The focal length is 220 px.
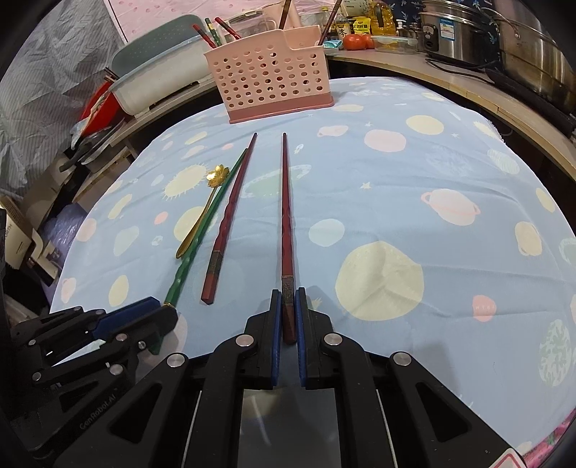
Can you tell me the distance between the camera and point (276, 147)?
246 mm

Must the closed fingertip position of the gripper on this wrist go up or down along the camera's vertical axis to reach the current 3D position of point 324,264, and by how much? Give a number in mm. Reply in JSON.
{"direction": "up", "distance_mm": 23}

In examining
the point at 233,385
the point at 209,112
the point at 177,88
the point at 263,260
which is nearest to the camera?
the point at 233,385

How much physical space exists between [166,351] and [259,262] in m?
0.093

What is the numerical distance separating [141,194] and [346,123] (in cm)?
30.6

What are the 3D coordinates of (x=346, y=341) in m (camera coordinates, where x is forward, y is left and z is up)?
(0.078, -0.022, -0.038)

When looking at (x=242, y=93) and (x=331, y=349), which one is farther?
(x=242, y=93)

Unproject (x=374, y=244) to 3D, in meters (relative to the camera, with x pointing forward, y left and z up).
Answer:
(0.137, -0.055, -0.001)

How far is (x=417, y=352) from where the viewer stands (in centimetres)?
9.1

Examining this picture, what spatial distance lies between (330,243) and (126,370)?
0.460 feet

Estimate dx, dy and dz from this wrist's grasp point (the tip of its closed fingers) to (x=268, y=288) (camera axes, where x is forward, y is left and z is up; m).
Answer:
(0.007, 0.014, 0.008)

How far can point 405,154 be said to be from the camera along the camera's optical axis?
19.0 centimetres

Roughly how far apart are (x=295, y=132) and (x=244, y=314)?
0.230 metres

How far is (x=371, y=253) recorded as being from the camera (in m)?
0.134

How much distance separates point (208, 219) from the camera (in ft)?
0.626

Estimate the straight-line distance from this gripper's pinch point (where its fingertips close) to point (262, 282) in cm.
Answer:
2.4

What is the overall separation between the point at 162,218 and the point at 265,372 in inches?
8.31

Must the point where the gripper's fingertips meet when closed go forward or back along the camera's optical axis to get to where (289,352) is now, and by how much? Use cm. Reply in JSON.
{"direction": "back", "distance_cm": 2.1}

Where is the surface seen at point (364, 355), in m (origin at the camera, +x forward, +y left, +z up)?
(0.070, -0.027, -0.041)

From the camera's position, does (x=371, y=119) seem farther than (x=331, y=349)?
Yes

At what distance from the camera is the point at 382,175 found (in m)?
0.177

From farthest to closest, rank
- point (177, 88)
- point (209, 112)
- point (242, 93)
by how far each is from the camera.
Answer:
point (177, 88), point (209, 112), point (242, 93)

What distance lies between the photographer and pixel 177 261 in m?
0.171

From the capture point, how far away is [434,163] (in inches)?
6.84

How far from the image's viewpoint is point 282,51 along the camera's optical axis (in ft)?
0.779

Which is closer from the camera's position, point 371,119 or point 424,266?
point 424,266

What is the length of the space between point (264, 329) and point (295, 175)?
15.0 cm
